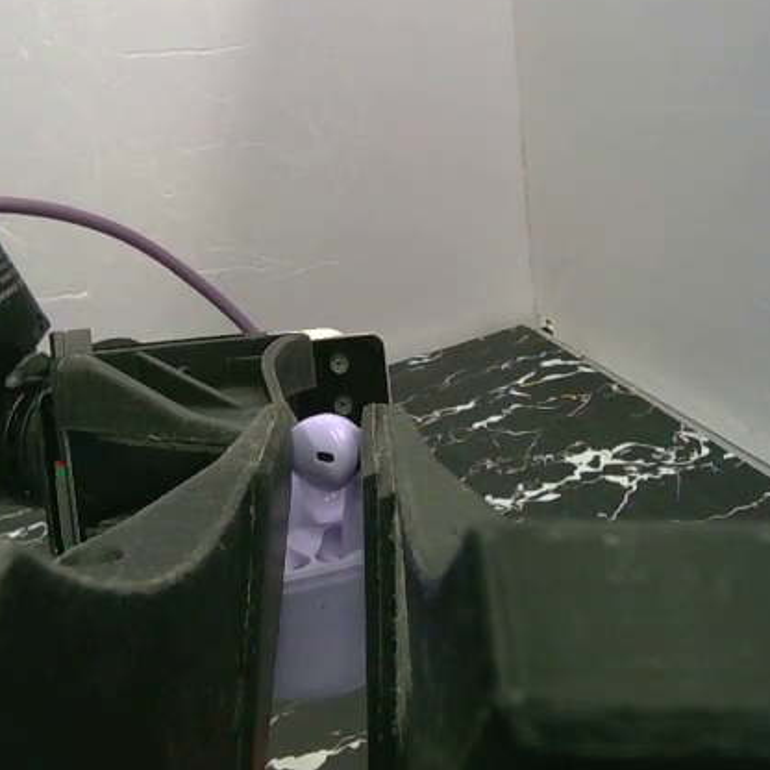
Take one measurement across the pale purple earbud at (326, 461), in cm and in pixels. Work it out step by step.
Physical size ≈ 1.6 cm
Edges: (326, 415), (326, 491)
Size in pixels = 491 − 415 = 76 px
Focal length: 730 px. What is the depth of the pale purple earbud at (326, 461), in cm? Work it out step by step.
Depth = focal length × physical size ÷ size in pixels = 730 × 1.6 ÷ 76 = 15.4 cm
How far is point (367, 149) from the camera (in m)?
0.696
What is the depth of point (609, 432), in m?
0.578
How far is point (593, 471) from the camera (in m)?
0.536
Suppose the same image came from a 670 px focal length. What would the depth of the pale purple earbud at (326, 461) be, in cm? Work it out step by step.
Depth = focal length × physical size ÷ size in pixels = 670 × 1.6 ÷ 76 = 14.1 cm
